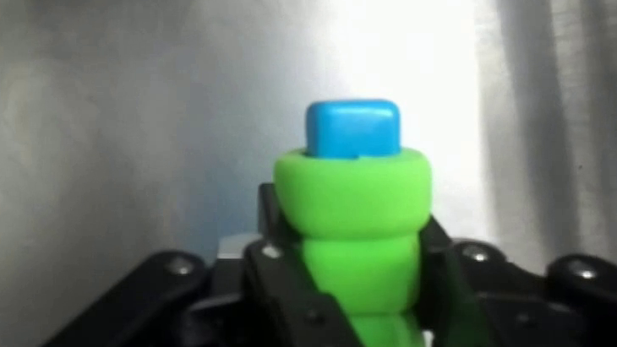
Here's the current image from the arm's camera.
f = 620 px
(1) Is the spot at pixel (253,219) at a shallower depth than the spot at pixel (580,313)? (Y/N)
Solution: N.
(2) Along the viewing direction, how far away is the spot at pixel (266,28) (millimeters)?
Solution: 278 millimeters.
(3) Range to the spot at pixel (110,145) (millimeters)?
Solution: 280 millimeters.
(4) If you measured straight from the spot at pixel (32,328) to the spot at pixel (171,128) with a ruler, what would you get (millimeters)?
Solution: 121 millimeters.
